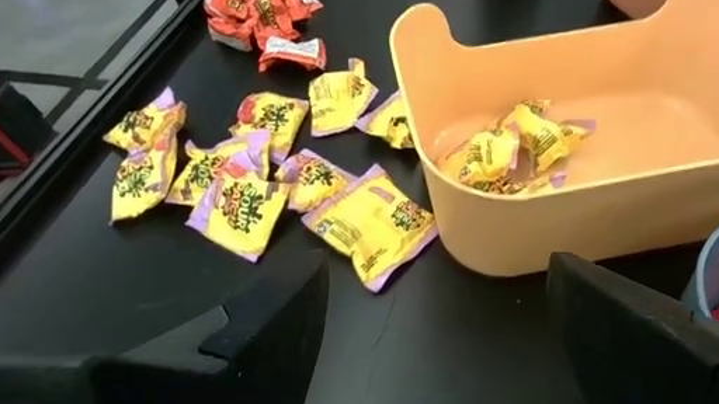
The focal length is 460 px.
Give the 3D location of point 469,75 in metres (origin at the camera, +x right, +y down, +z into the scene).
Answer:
(0.090, -0.103, 0.363)

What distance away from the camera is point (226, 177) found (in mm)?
375

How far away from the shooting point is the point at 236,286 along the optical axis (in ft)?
1.121

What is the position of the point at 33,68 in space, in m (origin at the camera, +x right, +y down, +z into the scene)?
(-1.466, -0.606, 2.155)

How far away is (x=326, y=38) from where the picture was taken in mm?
520

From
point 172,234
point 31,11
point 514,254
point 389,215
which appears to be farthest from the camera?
point 31,11

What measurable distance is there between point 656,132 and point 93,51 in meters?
2.421

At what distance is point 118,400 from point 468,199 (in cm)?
19.8

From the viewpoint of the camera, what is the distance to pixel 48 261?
384mm

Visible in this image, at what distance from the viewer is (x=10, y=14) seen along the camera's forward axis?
8.179ft

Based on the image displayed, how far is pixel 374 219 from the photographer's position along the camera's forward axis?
335mm

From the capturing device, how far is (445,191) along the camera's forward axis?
9.03 inches

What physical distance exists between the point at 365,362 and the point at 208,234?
166 millimetres

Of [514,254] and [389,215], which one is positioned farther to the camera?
[389,215]

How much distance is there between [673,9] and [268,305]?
408 millimetres

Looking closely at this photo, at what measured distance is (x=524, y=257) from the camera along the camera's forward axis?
0.894ft

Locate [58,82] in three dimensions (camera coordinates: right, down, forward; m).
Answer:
(-1.295, -0.519, 2.056)

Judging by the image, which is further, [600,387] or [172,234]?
[172,234]

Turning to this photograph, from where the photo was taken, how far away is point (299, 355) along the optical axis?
0.086 meters

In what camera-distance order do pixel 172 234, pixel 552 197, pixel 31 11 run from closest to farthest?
pixel 552 197 → pixel 172 234 → pixel 31 11

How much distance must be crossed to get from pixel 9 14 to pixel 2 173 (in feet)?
4.316

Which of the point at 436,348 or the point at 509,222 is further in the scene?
the point at 436,348

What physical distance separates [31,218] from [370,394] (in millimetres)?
335
